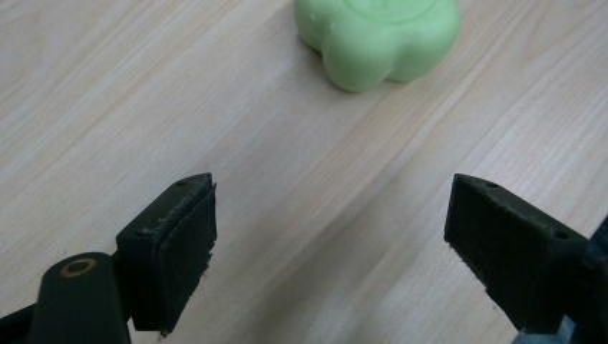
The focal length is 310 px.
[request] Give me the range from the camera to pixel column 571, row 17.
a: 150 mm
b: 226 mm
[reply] a: 150 mm
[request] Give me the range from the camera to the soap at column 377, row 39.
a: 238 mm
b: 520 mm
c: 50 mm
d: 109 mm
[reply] d: 109 mm
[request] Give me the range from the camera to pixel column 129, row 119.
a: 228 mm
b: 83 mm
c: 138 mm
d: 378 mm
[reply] c: 138 mm
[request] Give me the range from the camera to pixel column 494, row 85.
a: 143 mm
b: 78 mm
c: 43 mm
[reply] a: 143 mm
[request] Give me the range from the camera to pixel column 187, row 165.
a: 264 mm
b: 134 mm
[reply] b: 134 mm
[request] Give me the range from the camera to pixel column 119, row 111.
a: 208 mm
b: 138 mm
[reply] b: 138 mm
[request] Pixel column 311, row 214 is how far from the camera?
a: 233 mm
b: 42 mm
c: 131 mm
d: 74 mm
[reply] c: 131 mm
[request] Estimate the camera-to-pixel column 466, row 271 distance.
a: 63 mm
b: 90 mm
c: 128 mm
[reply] c: 128 mm
